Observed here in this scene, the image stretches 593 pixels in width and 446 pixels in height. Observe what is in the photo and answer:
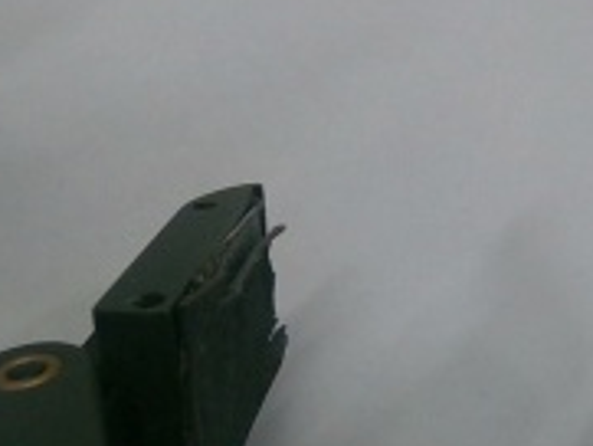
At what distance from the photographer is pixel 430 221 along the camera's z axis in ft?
0.443

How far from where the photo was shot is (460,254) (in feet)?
0.429

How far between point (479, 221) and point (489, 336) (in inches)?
0.99

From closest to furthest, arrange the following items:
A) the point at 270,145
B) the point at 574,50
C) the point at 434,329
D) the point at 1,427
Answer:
1. the point at 1,427
2. the point at 434,329
3. the point at 270,145
4. the point at 574,50

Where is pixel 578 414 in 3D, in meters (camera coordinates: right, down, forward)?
(0.047, 0.032, 0.112)

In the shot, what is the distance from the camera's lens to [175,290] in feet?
0.251

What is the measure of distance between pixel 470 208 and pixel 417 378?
0.038 metres

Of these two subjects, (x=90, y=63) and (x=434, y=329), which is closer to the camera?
(x=434, y=329)

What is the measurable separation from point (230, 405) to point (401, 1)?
0.396 feet

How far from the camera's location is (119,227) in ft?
0.434

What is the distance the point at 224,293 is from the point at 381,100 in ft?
0.272

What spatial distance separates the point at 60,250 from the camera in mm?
129

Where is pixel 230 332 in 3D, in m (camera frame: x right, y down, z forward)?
(-0.007, 0.013, 0.085)

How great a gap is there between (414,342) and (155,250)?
53mm

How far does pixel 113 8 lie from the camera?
166mm

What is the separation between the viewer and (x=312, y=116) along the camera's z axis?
0.491ft

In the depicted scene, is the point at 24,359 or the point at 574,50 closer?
the point at 24,359

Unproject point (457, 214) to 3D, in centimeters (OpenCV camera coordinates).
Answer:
(3.1, -0.2, 13.6)

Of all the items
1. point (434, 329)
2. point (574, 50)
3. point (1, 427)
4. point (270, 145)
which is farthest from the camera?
point (574, 50)

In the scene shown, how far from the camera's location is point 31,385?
2.83 inches

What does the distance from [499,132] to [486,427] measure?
0.218 ft

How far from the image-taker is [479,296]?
12.5 cm

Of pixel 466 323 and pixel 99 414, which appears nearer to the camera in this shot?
pixel 99 414
